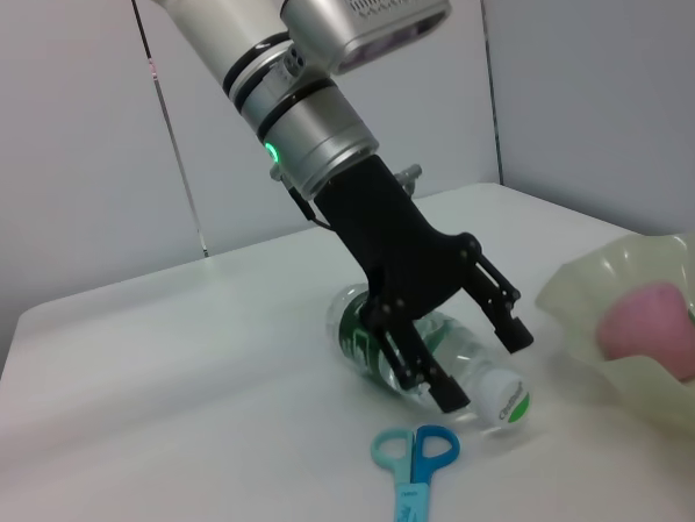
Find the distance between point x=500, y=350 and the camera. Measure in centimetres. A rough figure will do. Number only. 52
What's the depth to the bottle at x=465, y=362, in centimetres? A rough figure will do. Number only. 43
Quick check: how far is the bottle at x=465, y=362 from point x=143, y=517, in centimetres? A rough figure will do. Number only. 21
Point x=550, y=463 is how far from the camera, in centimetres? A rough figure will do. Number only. 40
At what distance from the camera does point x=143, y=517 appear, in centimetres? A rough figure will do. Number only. 42
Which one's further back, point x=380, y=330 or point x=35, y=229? point x=35, y=229
